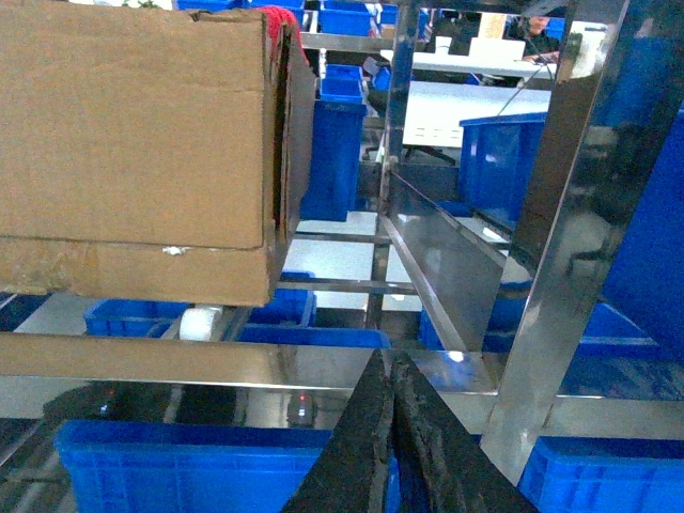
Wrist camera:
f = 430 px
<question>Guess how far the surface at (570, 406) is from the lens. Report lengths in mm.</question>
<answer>271 mm from the camera.</answer>
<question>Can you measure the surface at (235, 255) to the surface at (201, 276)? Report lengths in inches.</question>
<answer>Best guess: 1.2 in.</answer>
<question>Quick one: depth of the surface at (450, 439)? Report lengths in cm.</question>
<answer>The surface at (450, 439) sits about 7.1 cm away.</answer>
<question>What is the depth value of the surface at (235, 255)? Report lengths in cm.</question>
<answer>Looks like 30.5 cm.</answer>
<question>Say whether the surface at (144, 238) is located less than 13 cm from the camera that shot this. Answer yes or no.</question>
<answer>No</answer>
